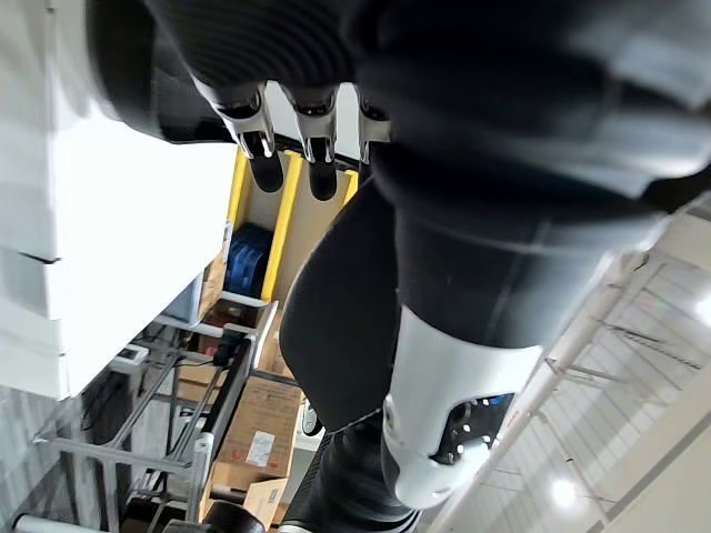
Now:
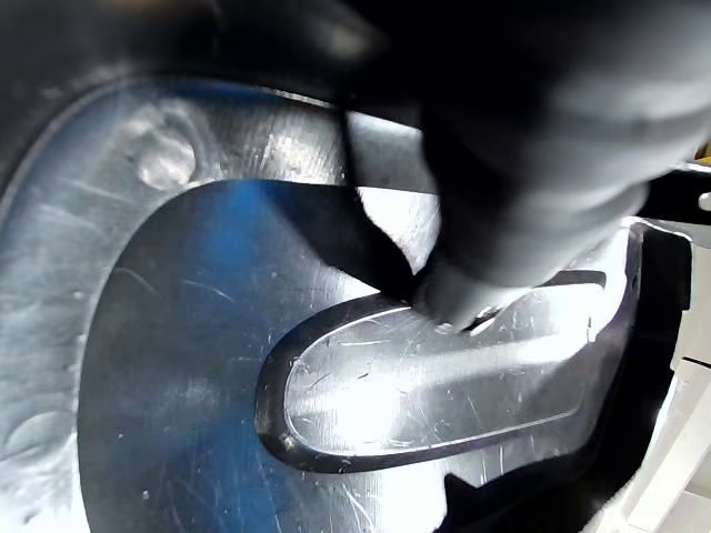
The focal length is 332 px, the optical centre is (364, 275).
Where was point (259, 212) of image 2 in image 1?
out of view
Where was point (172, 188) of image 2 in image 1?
out of view
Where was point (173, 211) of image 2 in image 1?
out of view
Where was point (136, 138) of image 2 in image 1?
out of view
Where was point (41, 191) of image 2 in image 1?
out of view
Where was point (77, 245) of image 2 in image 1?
out of view
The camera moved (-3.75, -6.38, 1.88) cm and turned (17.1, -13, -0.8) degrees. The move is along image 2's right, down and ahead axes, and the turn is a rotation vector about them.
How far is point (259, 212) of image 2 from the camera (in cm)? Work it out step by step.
In image 1: out of view, so can't triangulate
Estimated depth ~ 8.7 cm
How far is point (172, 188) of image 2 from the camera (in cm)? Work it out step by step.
In image 1: out of view, so can't triangulate
Estimated depth ~ 7.7 cm
